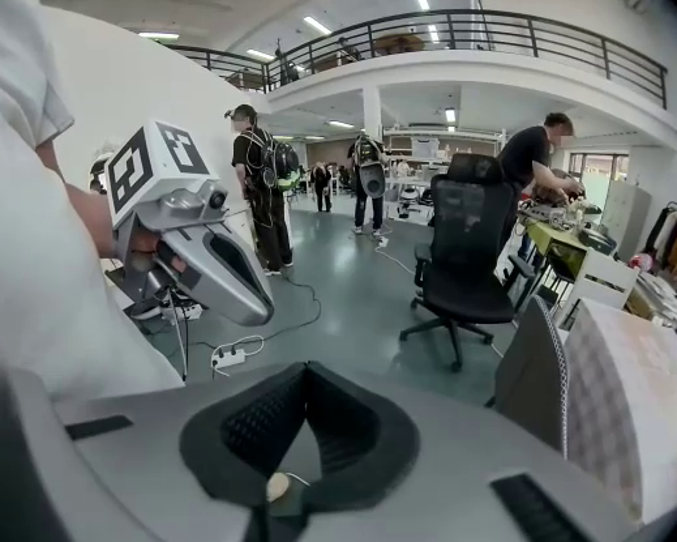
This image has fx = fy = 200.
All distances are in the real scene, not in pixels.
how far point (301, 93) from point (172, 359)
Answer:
Roughly 189.1 inches
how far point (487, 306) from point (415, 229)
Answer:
Roughly 103.7 inches
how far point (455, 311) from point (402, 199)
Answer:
Roughly 120.0 inches
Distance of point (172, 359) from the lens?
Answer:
Roughly 40.2 inches
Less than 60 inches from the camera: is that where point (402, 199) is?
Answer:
No
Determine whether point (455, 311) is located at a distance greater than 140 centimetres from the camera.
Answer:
No
